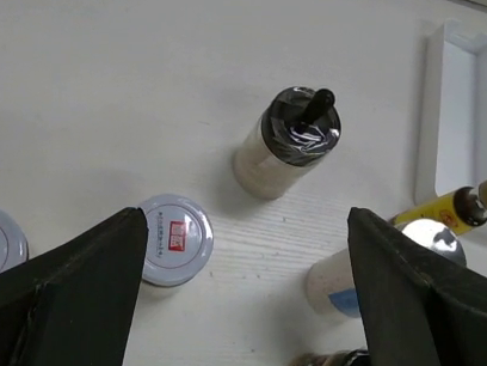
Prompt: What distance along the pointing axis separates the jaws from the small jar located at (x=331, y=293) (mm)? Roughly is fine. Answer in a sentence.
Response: The along-axis distance from the fingertips to the small jar located at (x=331, y=293) works out to 81 mm.

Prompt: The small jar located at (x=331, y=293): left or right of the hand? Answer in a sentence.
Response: Relative to the gripper, the small jar located at (x=331, y=293) is on the right.

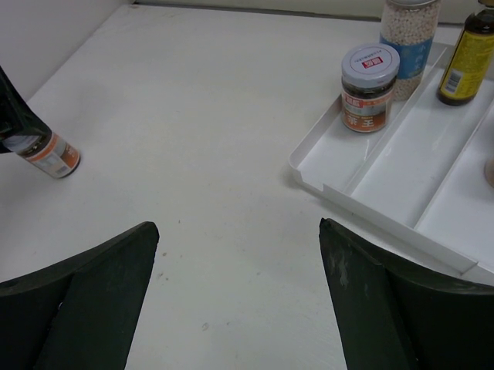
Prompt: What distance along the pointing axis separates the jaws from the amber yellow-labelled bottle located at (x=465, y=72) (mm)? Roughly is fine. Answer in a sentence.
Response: The along-axis distance from the fingertips to the amber yellow-labelled bottle located at (x=465, y=72) works out to 240 mm.

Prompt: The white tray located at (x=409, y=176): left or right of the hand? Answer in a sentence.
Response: Relative to the gripper, the white tray located at (x=409, y=176) is on the right.

